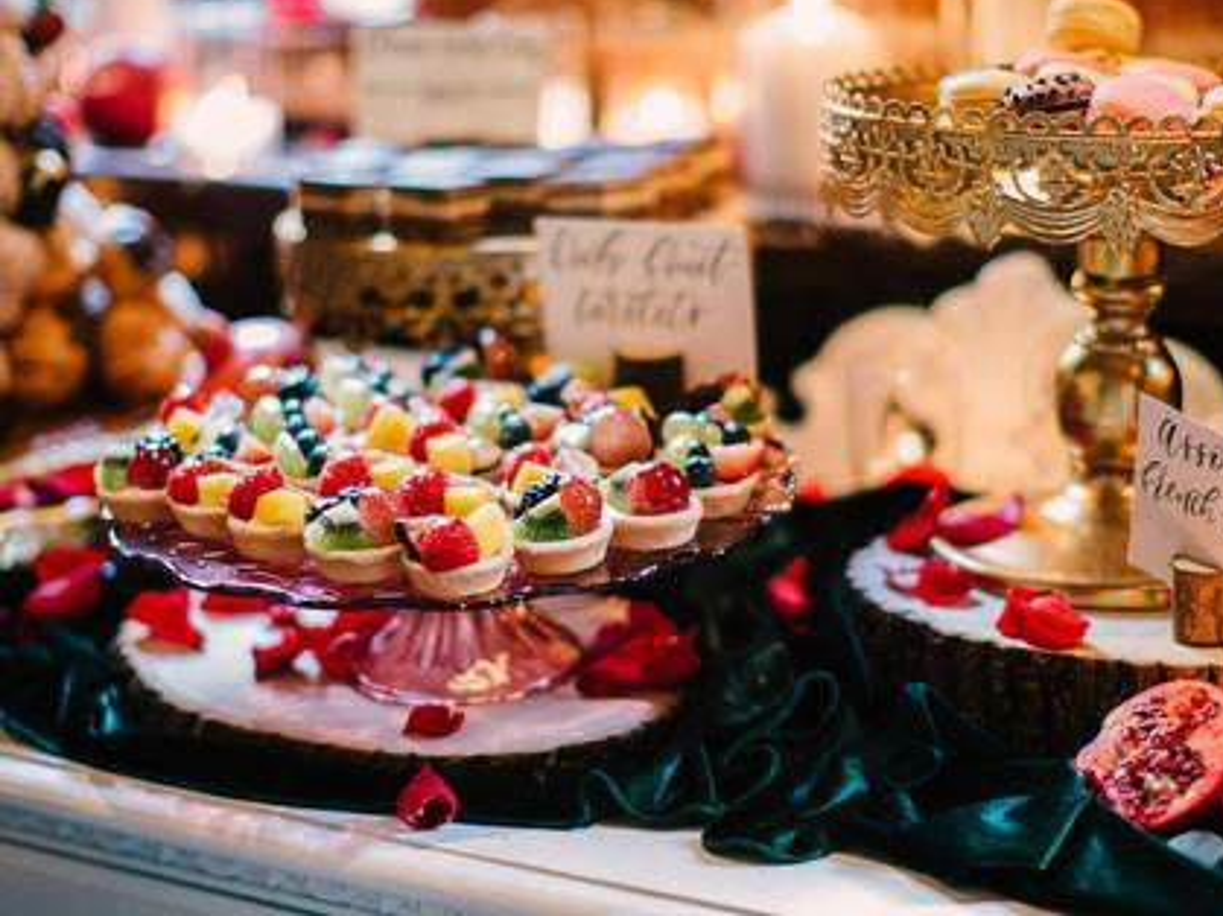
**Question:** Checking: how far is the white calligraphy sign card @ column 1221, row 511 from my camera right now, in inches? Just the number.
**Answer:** 58.4

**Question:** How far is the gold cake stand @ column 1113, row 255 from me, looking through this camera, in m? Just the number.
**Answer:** 1.576

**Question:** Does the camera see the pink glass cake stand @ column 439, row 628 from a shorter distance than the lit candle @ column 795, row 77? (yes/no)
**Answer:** Yes

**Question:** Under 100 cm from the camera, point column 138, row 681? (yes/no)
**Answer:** No

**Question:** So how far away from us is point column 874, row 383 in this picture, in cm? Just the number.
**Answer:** 194.1

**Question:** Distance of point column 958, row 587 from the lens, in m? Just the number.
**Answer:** 1.572

